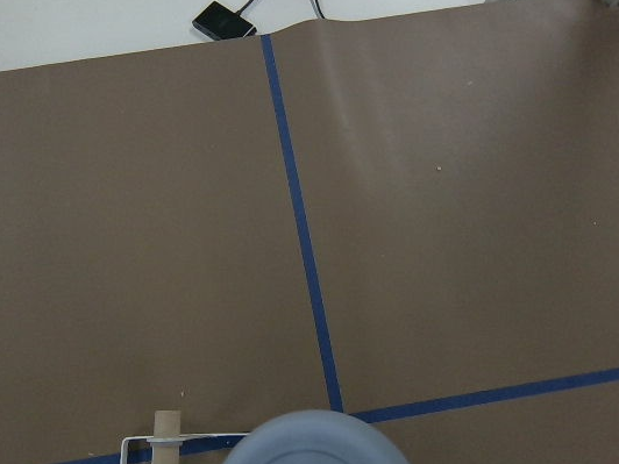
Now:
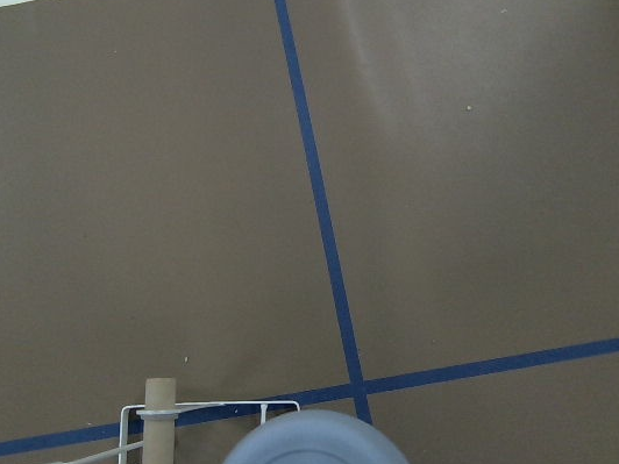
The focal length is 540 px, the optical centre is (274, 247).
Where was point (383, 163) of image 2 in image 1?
[363, 216]
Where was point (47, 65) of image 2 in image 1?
[59, 123]
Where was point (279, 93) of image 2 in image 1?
[270, 152]
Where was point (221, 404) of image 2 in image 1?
[214, 435]
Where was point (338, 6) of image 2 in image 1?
[323, 75]
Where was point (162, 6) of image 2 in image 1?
[165, 71]
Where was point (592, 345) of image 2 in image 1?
[550, 383]
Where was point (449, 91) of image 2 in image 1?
[422, 152]
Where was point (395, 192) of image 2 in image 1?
[373, 242]
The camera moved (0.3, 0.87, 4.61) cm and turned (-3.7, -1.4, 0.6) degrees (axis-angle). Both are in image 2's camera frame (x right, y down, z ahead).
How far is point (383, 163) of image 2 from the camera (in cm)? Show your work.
Match in image 1: (363, 216)
Lens distortion: small
Without the rotation = (363, 216) rotated by (3.7, 1.4, -0.6) degrees = (377, 180)
Shift in y = 180 - 163 = 17 px
Pixels from centre = 180 - 247 = -67 px
Depth = (focal length * move down - pixels from centre * move ahead) / shift = (540 * 0.87 - (-67) * 4.61) / 17 = (469.8 - (-308.87)) / 17 = 778.67 / 17 = 45.8 cm
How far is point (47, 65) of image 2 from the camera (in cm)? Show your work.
Match in image 1: (59, 123)
Lens distortion: small
Without the rotation = (59, 123) rotated by (3.7, 1.4, -0.6) degrees = (69, 89)
Shift in y = 89 - 65 = 24 px
Pixels from centre = 89 - 247 = -158 px
Depth = (focal length * move down - pixels from centre * move ahead) / shift = (540 * 0.87 - (-158) * 4.61) / 24 = (469.8 - (-728.38)) / 24 = 1198.18 / 24 = 49.9 cm
